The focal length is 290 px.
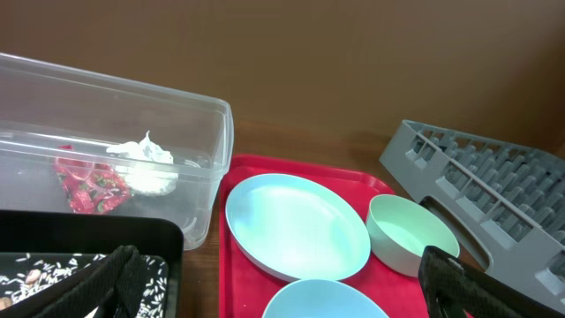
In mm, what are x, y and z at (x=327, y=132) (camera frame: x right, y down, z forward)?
(103, -65, 675)

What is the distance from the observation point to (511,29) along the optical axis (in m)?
0.624

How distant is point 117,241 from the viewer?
26.3 cm

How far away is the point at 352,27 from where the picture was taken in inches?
22.12

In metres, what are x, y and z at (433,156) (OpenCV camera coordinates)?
(0.267, -0.005, 0.505)

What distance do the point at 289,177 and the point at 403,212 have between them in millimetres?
174

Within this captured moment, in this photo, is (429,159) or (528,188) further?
(528,188)

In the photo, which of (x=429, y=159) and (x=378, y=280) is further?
(x=429, y=159)

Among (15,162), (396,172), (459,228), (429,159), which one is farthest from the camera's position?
(396,172)

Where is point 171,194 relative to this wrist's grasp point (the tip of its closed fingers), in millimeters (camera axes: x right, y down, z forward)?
(-100, -2, 163)

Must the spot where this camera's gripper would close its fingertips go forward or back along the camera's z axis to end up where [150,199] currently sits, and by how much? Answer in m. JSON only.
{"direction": "forward", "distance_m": 0.161}

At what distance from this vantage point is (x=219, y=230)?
1.092ft

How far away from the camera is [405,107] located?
67.9cm

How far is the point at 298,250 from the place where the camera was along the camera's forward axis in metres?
0.337

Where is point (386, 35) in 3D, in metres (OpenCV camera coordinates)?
(0.210, -0.253, 0.581)

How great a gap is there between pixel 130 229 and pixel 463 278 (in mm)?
267

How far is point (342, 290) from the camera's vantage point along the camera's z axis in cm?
25.2

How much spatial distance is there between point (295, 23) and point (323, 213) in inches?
14.18

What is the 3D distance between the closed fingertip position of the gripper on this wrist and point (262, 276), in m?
0.218

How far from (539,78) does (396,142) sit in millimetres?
446

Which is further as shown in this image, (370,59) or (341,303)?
(370,59)

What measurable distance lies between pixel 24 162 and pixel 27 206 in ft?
0.158

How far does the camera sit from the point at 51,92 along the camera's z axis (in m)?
0.353

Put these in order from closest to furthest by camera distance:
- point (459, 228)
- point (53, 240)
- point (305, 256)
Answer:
1. point (53, 240)
2. point (305, 256)
3. point (459, 228)

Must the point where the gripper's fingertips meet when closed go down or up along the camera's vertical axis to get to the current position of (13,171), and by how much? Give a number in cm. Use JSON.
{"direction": "up", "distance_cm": 2.4}

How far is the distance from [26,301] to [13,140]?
0.414 metres

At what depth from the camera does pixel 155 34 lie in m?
0.507
